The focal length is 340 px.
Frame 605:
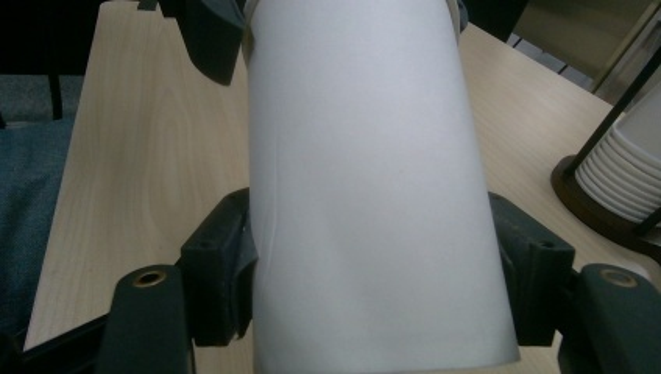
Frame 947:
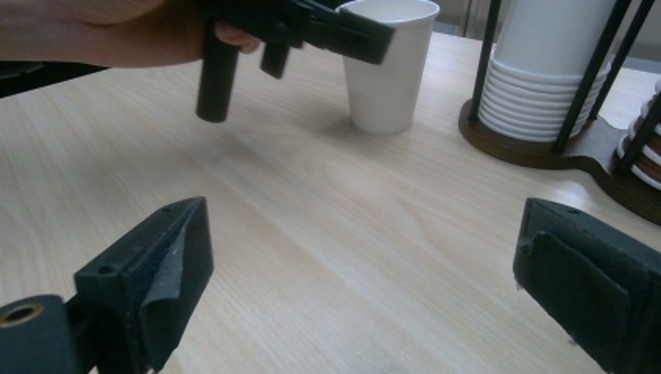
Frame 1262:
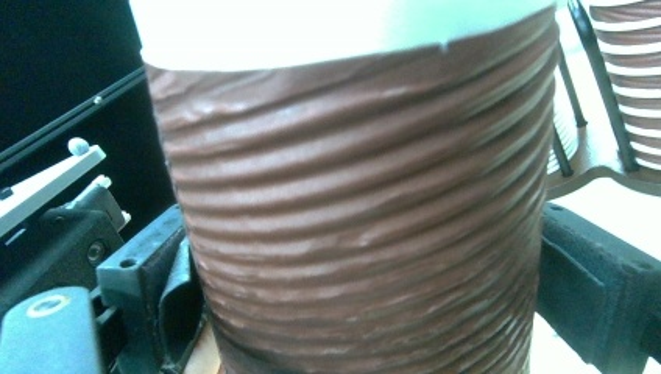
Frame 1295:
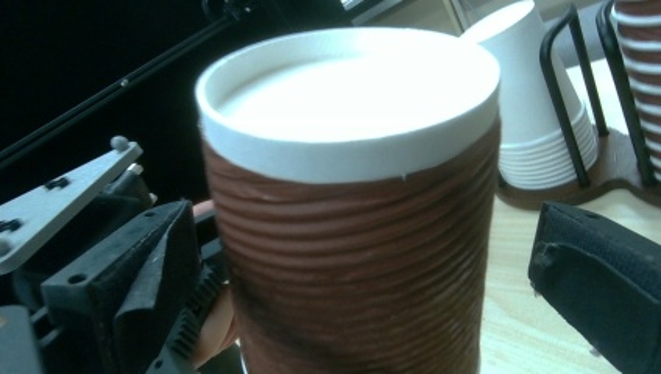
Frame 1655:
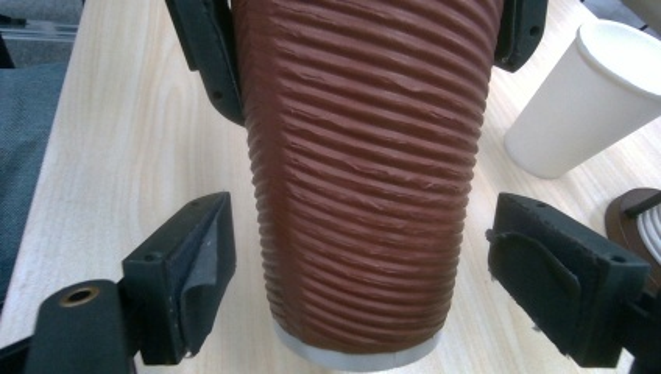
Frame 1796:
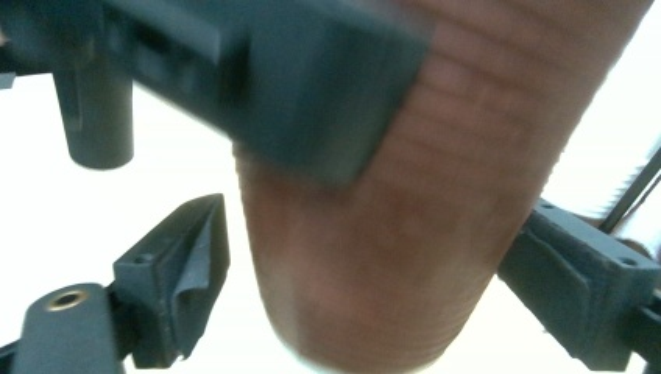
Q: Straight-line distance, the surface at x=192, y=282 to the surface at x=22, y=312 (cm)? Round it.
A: 15 cm.
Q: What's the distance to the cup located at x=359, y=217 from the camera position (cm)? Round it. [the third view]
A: 5 cm.
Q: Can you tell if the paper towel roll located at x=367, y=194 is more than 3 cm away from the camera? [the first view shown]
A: Yes.
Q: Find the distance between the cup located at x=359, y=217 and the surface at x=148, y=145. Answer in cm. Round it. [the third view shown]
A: 134 cm.
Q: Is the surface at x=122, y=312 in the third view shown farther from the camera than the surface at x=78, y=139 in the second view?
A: No.
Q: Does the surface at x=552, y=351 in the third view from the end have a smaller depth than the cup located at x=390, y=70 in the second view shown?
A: Yes.
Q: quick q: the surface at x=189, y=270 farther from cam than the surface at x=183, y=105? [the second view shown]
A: No.
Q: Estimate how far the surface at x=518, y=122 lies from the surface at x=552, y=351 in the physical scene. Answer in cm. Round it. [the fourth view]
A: 16 cm.
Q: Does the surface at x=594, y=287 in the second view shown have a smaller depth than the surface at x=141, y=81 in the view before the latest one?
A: Yes.
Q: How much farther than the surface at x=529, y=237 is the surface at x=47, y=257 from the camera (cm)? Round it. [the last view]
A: 10 cm.
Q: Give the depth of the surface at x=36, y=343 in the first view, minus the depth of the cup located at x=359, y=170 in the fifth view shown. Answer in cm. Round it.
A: 6 cm.
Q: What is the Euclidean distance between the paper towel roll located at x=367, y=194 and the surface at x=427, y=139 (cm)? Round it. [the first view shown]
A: 2 cm.
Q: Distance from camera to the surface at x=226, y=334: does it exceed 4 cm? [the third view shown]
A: Yes.
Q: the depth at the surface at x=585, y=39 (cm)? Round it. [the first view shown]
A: 145 cm.
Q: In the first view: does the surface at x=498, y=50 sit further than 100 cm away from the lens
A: No.
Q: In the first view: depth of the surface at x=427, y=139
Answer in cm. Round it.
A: 7 cm.
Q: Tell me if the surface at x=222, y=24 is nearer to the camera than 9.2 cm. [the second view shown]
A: No.
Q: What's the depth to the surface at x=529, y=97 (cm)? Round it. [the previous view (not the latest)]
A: 32 cm.
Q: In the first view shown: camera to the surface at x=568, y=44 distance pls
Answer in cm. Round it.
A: 150 cm.
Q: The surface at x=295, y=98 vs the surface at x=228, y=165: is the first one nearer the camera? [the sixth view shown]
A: Yes.
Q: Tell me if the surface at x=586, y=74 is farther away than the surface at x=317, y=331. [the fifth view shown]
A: Yes.
